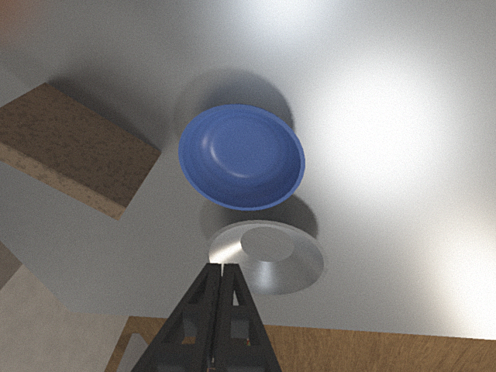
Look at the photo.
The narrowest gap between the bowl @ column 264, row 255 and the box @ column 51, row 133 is 6.9 cm.
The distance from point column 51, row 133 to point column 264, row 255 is 19.9 cm.
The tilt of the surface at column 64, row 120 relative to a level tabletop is 90°.
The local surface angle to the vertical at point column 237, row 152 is 90°.
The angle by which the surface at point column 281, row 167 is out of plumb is 49°.
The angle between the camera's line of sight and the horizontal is 50°.
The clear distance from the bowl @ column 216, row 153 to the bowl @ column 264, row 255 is 0.8 cm.
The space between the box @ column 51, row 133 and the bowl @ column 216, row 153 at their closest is 2.4 cm.
